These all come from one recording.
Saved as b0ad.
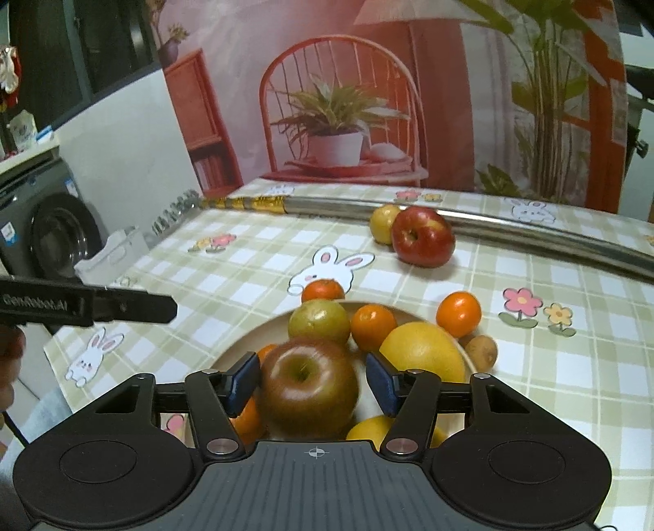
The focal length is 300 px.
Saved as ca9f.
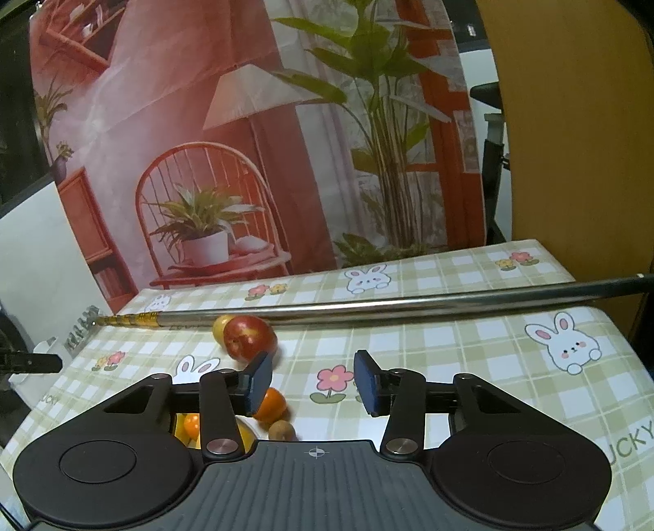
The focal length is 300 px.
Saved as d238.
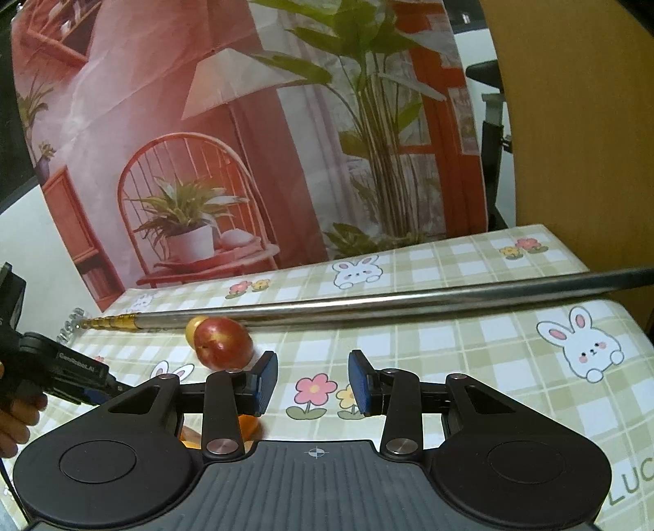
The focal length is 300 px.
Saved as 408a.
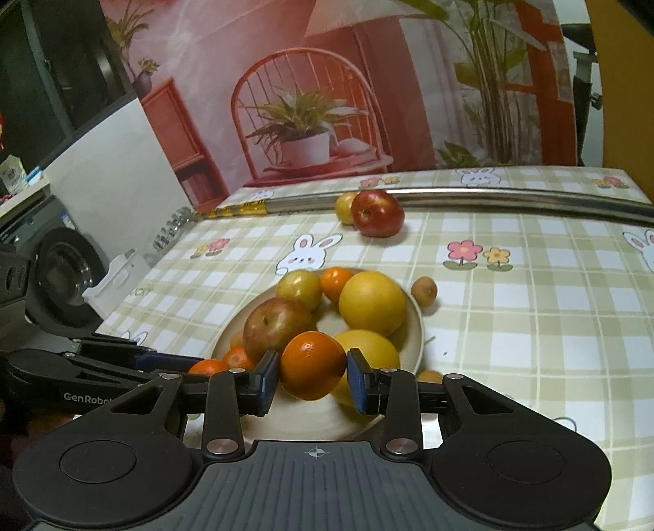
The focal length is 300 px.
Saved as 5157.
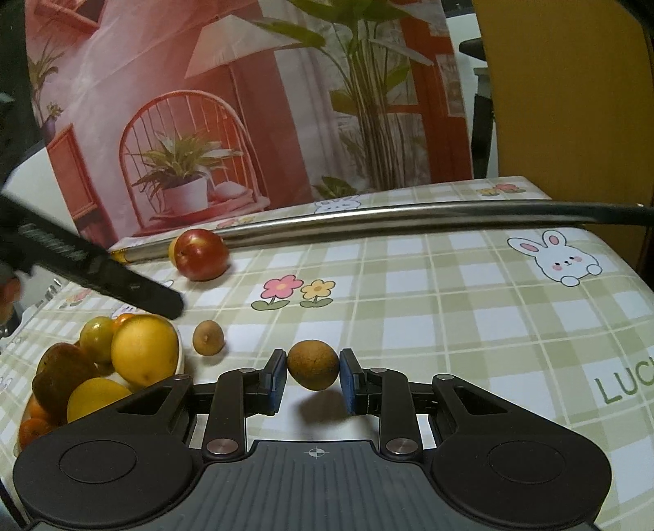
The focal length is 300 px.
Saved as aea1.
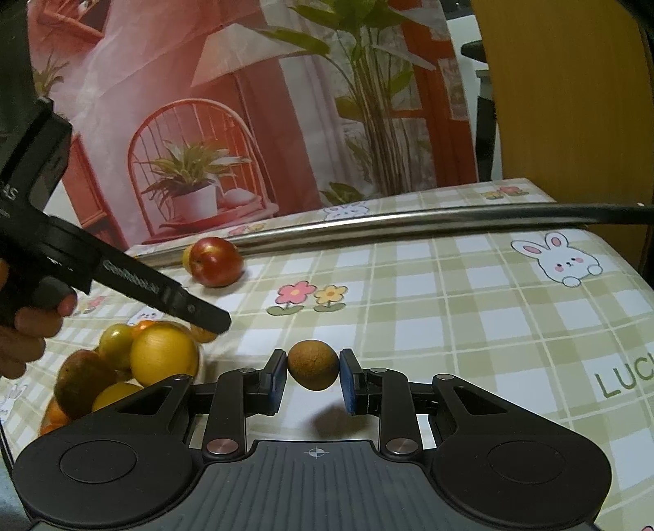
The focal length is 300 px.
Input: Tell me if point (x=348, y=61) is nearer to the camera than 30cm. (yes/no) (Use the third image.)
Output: No
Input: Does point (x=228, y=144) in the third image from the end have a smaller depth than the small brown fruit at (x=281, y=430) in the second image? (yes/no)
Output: No
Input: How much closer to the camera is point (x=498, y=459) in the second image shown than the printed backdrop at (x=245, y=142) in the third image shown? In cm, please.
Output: 56.8
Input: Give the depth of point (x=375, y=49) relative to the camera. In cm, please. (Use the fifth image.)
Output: 51.2
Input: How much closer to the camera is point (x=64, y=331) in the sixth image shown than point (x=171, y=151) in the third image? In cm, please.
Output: 20.3
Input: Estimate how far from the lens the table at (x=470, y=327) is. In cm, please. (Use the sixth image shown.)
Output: 21.4
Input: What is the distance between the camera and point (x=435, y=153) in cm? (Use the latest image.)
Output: 64.0
